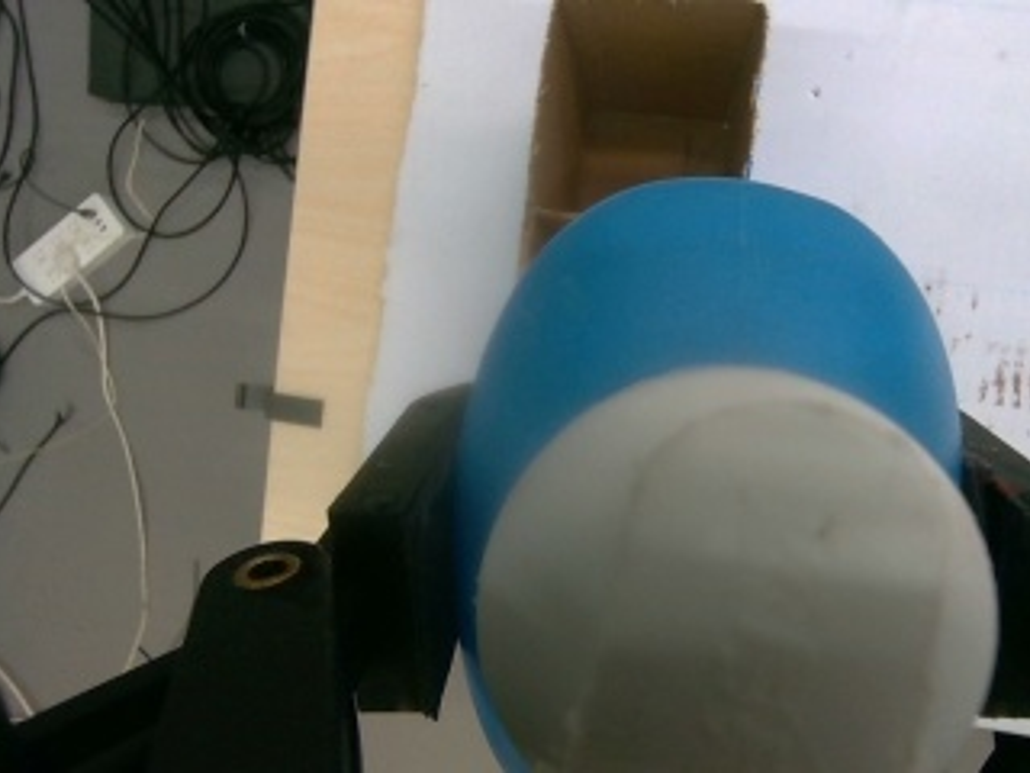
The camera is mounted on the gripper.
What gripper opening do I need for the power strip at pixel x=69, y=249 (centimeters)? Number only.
9.7

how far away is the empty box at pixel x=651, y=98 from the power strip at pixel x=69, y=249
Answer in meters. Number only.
1.257

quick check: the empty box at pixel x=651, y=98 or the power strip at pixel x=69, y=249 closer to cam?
empty box

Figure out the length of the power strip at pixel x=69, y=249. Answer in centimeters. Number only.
20.2

